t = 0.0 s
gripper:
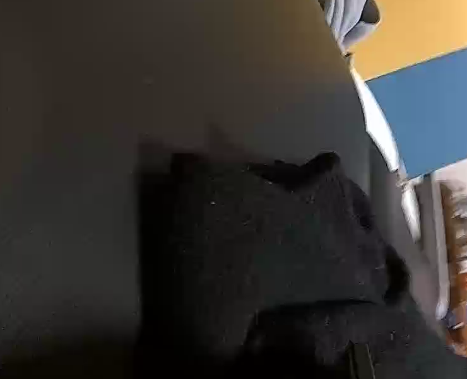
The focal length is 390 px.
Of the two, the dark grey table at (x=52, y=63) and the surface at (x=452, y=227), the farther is the surface at (x=452, y=227).
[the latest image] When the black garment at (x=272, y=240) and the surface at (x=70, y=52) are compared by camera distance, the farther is the black garment at (x=272, y=240).
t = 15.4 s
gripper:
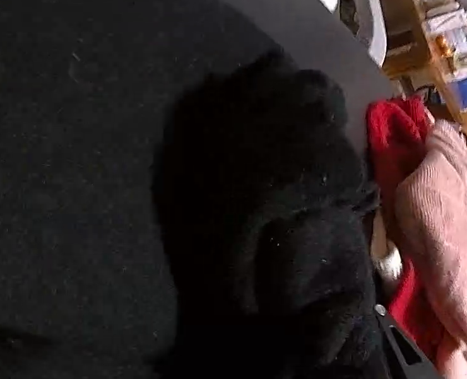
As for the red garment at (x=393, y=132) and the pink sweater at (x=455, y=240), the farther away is the red garment.
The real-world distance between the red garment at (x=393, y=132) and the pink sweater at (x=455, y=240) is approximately 18.8 cm.
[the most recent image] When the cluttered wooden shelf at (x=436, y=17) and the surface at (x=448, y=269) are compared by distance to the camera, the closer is the surface at (x=448, y=269).
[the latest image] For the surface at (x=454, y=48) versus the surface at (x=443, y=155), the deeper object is the surface at (x=454, y=48).
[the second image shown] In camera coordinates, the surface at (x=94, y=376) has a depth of 10.5 cm.
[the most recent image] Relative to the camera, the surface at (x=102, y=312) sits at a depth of 11.7 cm.
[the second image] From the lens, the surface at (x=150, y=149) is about 15.2 cm away.
